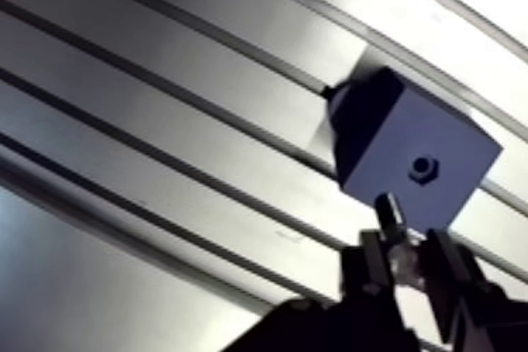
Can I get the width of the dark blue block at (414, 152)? My estimate is 7.6 centimetres.
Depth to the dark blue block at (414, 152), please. The dark blue block at (414, 152) sits about 31.6 centimetres away.
